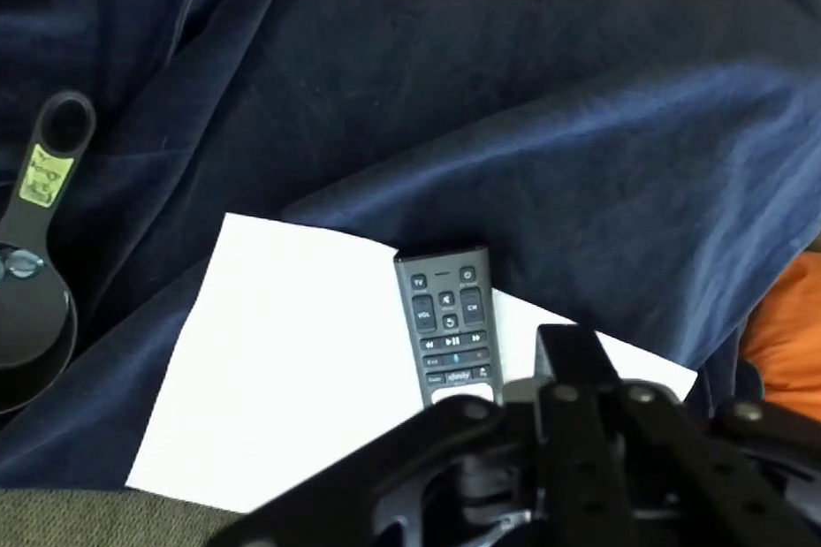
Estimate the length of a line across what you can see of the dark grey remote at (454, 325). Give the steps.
Actual span ≈ 4.6 cm
Edges: (409, 330), (494, 321)
Apparent span = √((494 − 409)² + (330 − 321)²) = 85 px
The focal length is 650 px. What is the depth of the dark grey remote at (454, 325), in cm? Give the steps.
Depth = focal length × actual span ÷ apparent span = 650 × 4.6 ÷ 85 = 35.2 cm
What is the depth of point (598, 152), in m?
0.365
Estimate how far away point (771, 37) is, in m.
0.376
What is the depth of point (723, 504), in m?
0.089
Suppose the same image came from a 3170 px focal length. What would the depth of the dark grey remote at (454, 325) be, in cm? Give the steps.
Depth = focal length × actual span ÷ apparent span = 3170 × 4.6 ÷ 85 = 171.6 cm
